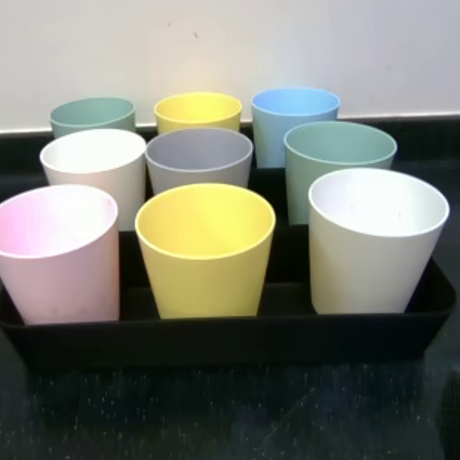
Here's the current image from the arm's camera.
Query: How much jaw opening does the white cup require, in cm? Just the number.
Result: 6.4
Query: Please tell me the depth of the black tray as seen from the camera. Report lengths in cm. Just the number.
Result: 26.6
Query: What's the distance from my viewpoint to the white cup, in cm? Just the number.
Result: 23.9
